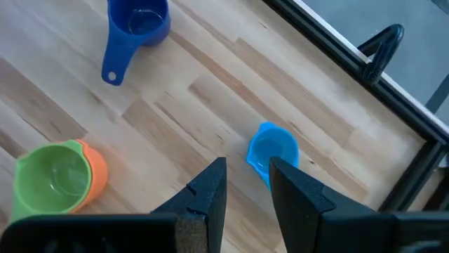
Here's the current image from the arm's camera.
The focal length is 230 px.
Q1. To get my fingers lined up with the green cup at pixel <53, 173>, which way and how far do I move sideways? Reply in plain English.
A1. My estimate is 23.9 cm left.

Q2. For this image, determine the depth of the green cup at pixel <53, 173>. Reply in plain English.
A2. About 29.3 cm from the camera.

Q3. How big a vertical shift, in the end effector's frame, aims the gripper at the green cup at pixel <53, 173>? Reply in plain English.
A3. I'd say 10.2 cm down.

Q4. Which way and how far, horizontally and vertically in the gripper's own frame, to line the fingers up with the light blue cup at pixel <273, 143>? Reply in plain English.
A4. Shift 4.9 cm right and 7.2 cm down.

